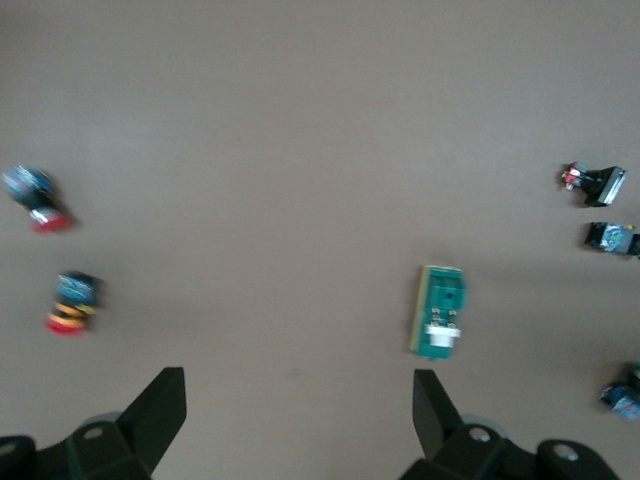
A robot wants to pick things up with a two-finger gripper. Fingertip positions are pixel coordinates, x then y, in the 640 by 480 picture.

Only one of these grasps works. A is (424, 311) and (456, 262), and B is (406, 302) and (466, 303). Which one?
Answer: B

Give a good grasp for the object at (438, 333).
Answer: [[405, 307], [463, 316]]

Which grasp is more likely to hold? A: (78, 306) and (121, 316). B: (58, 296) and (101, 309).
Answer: B

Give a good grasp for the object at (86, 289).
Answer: [[73, 267], [78, 334]]

